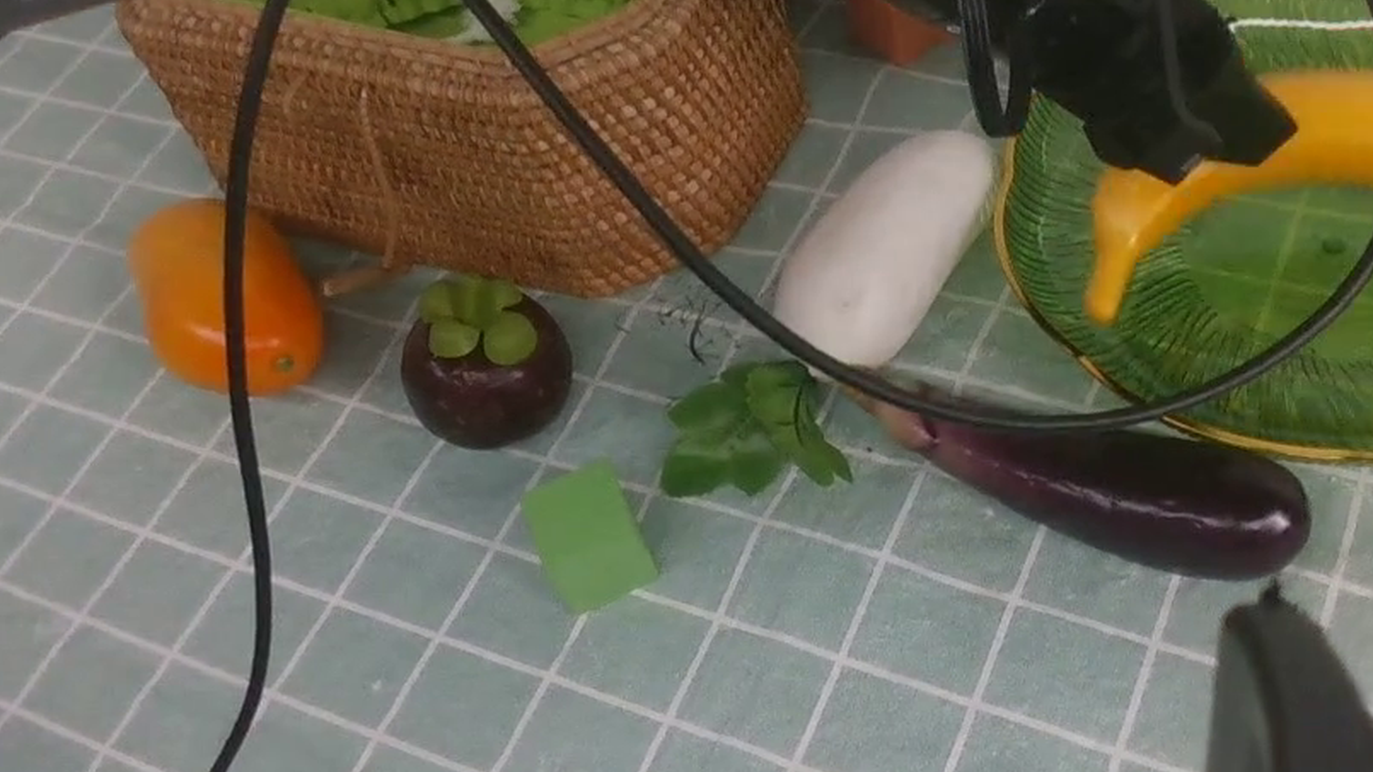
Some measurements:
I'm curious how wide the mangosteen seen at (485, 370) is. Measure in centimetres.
about 6.3 centimetres

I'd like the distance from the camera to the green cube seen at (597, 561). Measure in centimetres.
about 54.4 centimetres

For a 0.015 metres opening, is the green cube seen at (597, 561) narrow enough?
no

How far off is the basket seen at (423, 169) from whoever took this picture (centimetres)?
about 61.6 centimetres

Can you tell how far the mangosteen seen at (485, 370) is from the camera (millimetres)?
about 578 millimetres

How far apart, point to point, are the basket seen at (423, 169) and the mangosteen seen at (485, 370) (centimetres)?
about 9.4 centimetres

